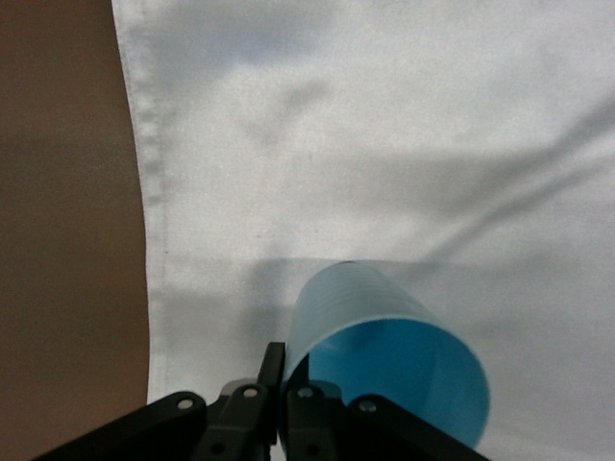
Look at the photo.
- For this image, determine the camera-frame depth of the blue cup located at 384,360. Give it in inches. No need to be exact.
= 8
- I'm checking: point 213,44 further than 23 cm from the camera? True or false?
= false
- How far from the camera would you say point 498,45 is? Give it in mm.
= 185
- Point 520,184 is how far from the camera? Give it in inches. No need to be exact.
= 8
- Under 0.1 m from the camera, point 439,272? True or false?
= false
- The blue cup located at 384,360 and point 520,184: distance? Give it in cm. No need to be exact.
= 12
